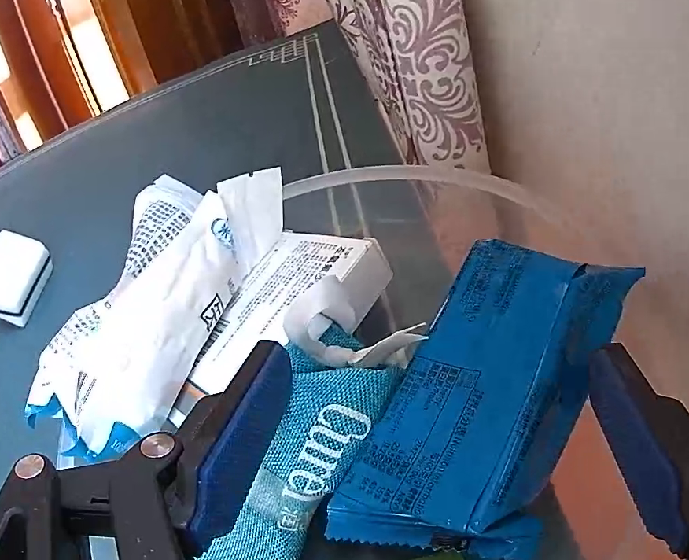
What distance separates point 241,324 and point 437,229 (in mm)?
100

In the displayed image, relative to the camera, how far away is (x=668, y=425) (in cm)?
7.2

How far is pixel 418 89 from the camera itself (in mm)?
212

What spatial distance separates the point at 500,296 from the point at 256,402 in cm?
7.2

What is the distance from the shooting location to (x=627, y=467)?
0.264ft

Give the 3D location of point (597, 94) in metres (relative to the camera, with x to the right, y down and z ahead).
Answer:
(0.077, -0.057, 0.127)

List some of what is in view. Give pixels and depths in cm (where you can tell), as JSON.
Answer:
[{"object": "teal cloth pouch", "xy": [296, 473], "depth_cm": 12.4}, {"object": "white carton", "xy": [296, 292]}, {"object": "blue foil packet", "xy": [500, 394], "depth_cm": 11.4}, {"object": "clear plastic bowl", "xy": [516, 189]}]

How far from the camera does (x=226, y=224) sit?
0.19 m

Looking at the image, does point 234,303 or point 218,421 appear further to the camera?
point 234,303

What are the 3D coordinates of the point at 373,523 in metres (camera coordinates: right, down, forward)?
(0.005, 0.063, 0.114)

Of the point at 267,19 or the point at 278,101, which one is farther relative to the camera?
the point at 267,19

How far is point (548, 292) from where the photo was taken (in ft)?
0.41

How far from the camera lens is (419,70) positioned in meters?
0.20

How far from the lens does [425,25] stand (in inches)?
7.41

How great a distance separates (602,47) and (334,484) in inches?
5.69

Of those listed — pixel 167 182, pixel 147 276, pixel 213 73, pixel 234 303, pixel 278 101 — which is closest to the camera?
pixel 147 276

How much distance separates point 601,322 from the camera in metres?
0.12

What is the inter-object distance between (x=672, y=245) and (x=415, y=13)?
0.14 metres
